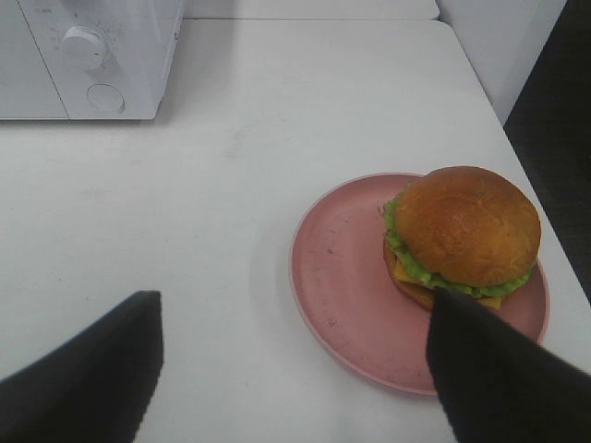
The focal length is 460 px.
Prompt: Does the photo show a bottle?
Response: No

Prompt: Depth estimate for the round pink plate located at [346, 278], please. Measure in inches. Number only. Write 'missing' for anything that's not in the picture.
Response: 15.2

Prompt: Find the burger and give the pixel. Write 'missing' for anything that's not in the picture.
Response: [462, 235]

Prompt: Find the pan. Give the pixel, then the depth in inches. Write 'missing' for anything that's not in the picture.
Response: missing

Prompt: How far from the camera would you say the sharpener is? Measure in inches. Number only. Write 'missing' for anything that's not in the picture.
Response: missing

